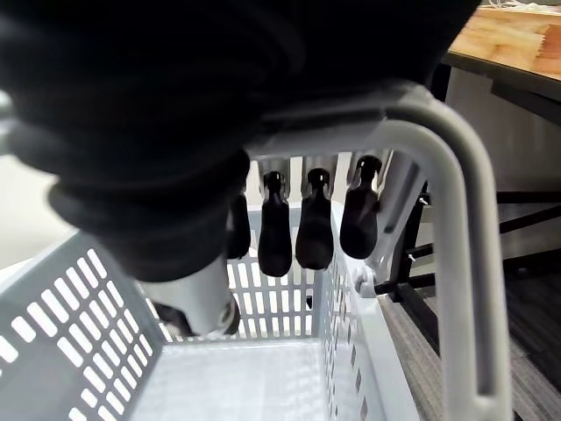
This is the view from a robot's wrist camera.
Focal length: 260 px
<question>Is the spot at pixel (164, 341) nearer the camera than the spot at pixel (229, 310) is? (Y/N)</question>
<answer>N.</answer>
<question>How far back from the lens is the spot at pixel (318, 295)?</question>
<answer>Around 12.3 inches.</answer>
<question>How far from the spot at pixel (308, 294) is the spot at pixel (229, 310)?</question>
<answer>Around 9.4 inches.</answer>
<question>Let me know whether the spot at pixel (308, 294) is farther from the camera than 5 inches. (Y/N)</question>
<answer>Y.</answer>
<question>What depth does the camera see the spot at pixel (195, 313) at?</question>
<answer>Around 3.1 inches.</answer>
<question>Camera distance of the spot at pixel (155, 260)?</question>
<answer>Around 2.6 inches.</answer>
